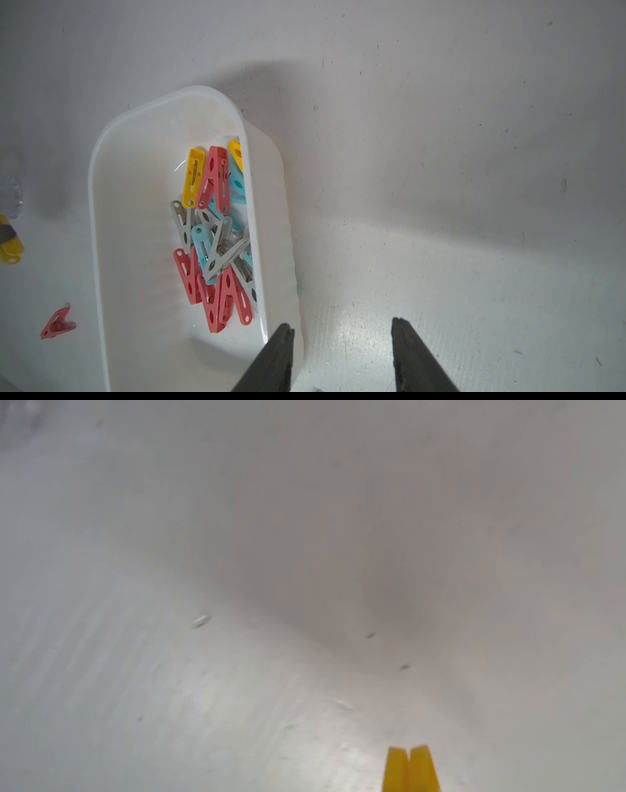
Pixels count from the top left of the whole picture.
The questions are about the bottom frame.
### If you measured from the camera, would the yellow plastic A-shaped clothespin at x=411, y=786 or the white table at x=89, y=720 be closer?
It looks like the yellow plastic A-shaped clothespin is nearer.

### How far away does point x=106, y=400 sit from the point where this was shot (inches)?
5 inches or so.

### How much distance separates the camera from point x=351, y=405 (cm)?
It's about 11 centimetres away.

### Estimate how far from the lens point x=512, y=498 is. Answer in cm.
Approximately 12 centimetres.

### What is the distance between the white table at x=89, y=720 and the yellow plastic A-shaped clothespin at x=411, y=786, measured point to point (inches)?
It's about 4 inches.

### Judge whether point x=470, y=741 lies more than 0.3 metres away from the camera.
no

